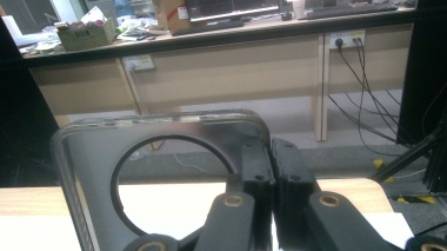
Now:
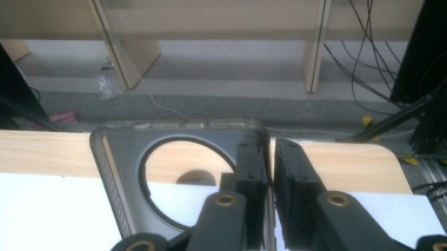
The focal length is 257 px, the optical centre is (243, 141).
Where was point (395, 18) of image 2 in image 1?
[388, 70]
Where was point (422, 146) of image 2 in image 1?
[437, 184]
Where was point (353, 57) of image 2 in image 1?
[357, 105]
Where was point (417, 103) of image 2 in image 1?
[421, 143]
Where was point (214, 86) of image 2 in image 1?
hidden
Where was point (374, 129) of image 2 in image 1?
[386, 170]
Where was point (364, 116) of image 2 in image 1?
[375, 159]
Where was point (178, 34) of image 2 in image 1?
[197, 100]
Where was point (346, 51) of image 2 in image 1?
[350, 100]
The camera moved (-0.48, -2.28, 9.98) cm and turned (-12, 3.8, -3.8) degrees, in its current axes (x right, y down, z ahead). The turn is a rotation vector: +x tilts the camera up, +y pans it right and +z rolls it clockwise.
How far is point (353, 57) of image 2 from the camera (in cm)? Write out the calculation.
In image 1: (357, 105)
Lens distortion: small
Without the rotation = (357, 105) rotated by (12, -3.8, 3.8) degrees = (346, 57)
Shift in x = 346 - 353 = -7 px, too small to triangulate
Depth ≈ 187.1 cm
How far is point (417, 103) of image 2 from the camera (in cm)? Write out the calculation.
In image 1: (421, 143)
Lens distortion: small
Without the rotation = (421, 143) rotated by (12, -3.8, 3.8) degrees = (401, 101)
Shift in x = 401 - 417 = -16 px
Pixels from centre = 401 - 243 = 158 px
Depth = (focal length * move right - pixels from centre * move ahead) / shift = (257 * (-0.48) - 158 * 9.98) / (-16) = (-123.36 - 1576.84) / (-16) = -1700.2 / (-16) = 106.3 cm
